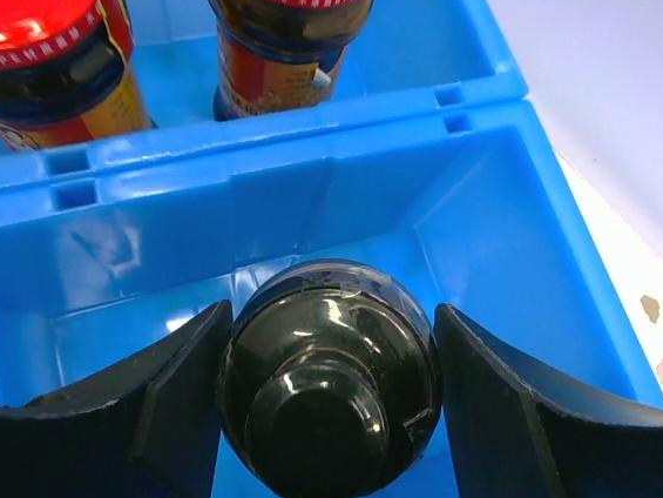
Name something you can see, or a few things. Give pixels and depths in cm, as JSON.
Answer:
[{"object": "small dark black-capped bottle", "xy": [330, 376], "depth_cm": 9.1}]

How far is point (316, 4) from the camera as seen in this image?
154mm

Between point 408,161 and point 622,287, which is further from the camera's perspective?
point 622,287

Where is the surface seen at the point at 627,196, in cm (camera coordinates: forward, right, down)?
(32.1, 20.9, -3.7)

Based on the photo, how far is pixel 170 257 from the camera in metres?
0.200

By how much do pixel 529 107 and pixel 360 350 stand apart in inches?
5.31

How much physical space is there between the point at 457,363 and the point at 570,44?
322 mm

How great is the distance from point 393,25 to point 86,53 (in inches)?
6.31

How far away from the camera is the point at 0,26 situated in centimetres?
12.3

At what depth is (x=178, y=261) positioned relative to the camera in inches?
8.19

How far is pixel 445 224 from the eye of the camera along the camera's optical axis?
0.243m

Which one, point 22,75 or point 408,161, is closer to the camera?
point 22,75

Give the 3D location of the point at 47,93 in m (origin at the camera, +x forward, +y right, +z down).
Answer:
(0.141, -0.086, -0.047)

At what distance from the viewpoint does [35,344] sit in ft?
0.674

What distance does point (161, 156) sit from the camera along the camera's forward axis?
147 mm

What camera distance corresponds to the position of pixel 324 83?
0.204 metres
